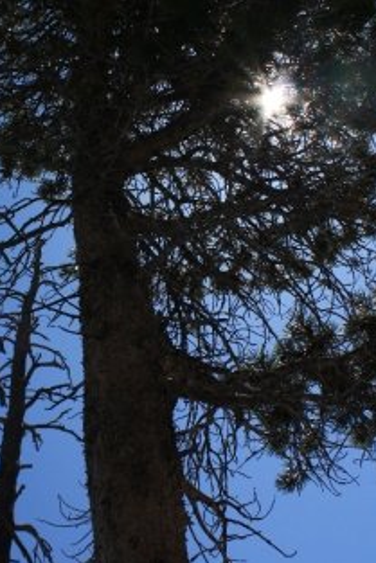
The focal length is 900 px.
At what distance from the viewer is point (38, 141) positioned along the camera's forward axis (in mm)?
5995

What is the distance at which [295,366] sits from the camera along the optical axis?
209 inches

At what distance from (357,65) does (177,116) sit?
1.34 meters

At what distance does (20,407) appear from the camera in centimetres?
699

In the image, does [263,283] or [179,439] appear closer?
[179,439]

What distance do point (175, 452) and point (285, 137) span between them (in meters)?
2.47

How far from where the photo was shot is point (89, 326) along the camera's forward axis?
5393 millimetres

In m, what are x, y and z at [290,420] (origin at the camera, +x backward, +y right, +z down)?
(-5.86, 0.65, 0.88)

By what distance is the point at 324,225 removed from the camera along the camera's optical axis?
6427 millimetres

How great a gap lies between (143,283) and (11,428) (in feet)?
6.75

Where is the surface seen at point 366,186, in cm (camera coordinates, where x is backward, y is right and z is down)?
(-627, 122, -66)

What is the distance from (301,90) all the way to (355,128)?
2.16 feet

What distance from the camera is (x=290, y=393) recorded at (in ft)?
17.4

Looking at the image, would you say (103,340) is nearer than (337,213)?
Yes

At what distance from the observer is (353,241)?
6573 mm

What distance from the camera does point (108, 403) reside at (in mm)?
5073

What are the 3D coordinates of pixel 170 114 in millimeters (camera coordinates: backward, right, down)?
(-6097, -121, -1142)

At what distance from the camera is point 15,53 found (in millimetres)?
6025

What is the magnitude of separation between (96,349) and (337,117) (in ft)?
8.29

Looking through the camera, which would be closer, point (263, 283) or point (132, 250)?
point (132, 250)

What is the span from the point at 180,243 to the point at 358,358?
1365 millimetres
